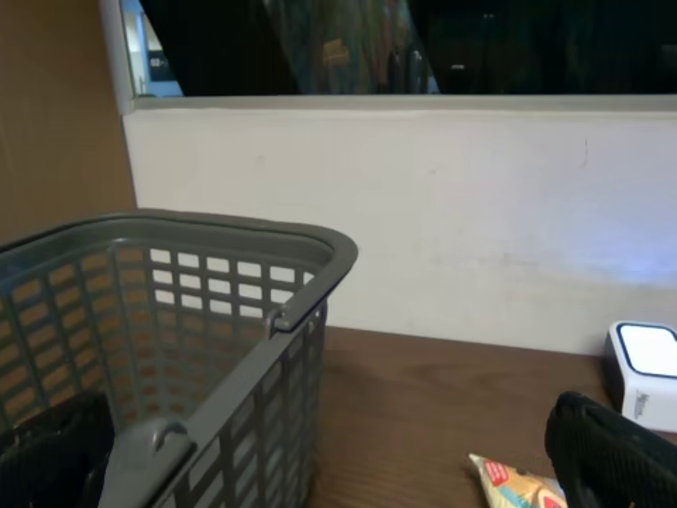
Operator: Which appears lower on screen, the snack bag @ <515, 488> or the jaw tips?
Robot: In the photo, the snack bag @ <515, 488> appears lower than the jaw tips.
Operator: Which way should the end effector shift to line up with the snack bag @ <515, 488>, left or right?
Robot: Right.
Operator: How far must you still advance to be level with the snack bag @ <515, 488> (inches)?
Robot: About 7.8 in, forward only.
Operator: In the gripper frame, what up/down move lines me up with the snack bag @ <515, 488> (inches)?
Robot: It's 11.4 in down.
